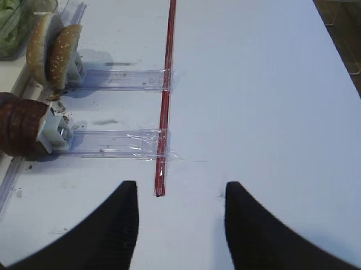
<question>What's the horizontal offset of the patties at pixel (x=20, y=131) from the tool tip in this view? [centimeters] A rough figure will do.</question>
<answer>Looks like 16 cm left.</answer>
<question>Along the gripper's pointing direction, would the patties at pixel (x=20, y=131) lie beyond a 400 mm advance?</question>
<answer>No.</answer>
